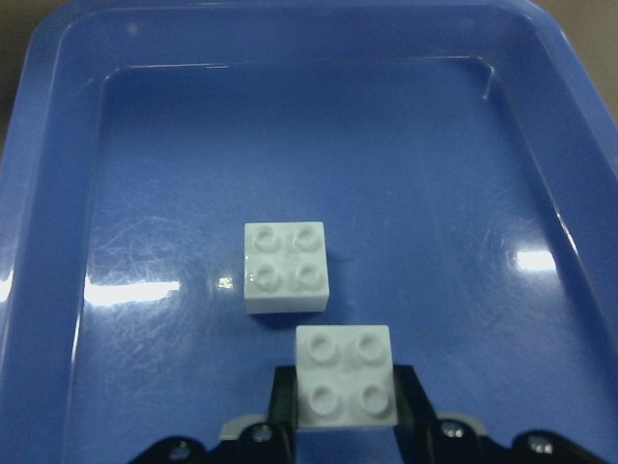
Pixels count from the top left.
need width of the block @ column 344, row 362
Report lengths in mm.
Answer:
Just about 31 millimeters.
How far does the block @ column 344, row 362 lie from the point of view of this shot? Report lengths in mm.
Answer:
Looks like 147 millimeters.
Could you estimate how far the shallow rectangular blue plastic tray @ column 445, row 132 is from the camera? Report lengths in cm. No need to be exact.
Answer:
The shallow rectangular blue plastic tray @ column 445, row 132 sits about 24 centimeters away.
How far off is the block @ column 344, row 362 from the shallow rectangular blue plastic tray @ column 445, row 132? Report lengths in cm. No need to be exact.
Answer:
14 centimeters or so.
